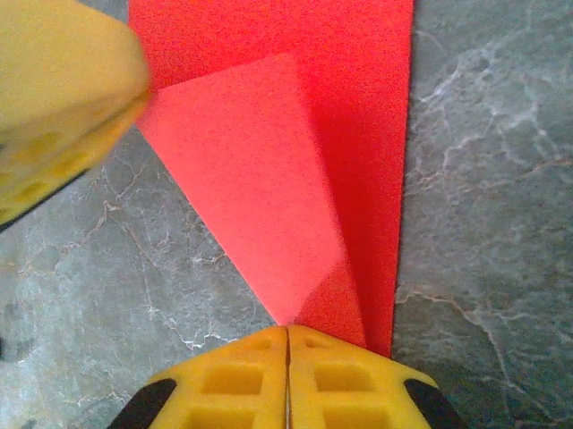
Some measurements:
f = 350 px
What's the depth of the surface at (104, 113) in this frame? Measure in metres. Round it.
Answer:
0.08 m
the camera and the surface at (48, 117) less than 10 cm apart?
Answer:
Yes
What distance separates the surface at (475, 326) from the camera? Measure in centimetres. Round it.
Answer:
7 cm
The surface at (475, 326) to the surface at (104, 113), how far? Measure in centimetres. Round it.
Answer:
9 cm
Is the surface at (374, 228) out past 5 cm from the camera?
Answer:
Yes
